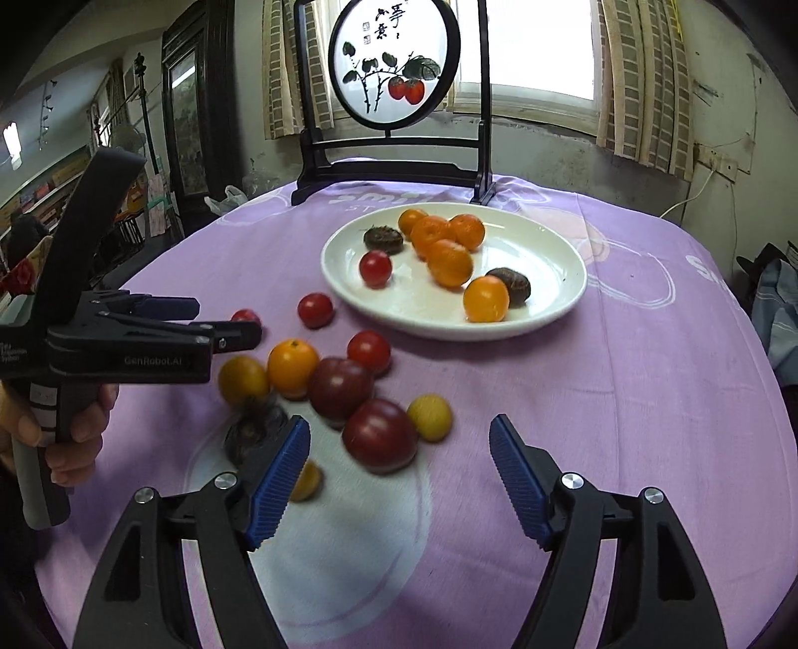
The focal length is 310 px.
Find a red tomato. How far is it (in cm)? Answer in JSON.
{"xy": [367, 348], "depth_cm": 19.8}
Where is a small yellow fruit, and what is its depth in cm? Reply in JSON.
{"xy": [430, 411], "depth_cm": 16.5}
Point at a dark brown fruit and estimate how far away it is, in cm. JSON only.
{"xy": [516, 282], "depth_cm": 23.8}
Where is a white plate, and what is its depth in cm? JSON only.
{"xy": [414, 305], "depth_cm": 25.5}
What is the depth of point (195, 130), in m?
1.034
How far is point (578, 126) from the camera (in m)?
0.696
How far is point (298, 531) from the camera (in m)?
0.134
